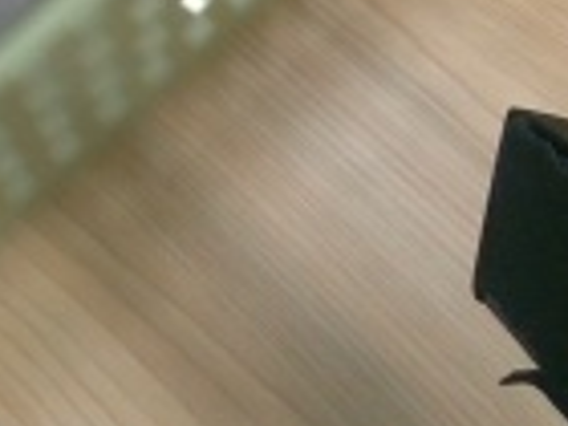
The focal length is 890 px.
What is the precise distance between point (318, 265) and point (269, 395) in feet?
0.110

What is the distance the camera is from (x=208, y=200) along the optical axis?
23.0cm

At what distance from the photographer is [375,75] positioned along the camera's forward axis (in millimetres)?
243

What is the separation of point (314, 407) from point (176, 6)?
0.098m

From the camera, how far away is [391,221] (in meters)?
0.231

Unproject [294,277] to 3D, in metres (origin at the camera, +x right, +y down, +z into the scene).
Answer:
(0.001, 0.016, 0.225)

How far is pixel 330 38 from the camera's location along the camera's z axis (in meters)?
0.246

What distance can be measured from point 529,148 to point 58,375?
14.9cm

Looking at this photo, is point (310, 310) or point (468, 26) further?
point (468, 26)

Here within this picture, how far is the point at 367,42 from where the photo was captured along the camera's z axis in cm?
24.6

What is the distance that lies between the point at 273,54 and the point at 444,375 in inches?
3.59

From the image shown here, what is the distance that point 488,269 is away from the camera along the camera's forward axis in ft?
0.344

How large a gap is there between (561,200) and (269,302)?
137mm

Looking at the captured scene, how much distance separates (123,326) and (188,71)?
0.228 ft

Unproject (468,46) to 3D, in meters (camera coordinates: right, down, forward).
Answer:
(0.047, -0.045, 0.247)

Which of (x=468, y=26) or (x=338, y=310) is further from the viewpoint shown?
(x=468, y=26)

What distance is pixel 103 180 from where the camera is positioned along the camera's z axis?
22.9 centimetres

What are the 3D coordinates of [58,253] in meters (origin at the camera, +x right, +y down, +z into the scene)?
(-0.057, 0.011, 0.223)

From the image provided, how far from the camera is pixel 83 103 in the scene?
0.648 ft

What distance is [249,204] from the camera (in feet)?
0.755
